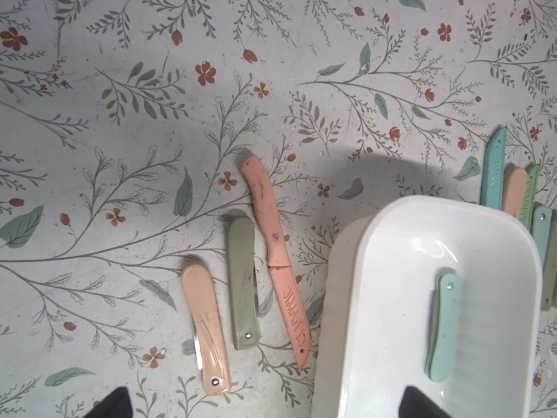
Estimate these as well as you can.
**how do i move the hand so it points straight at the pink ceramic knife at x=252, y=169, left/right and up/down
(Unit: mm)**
left by 9 millimetres and up by 39 millimetres

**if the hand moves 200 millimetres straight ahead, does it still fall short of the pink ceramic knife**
no

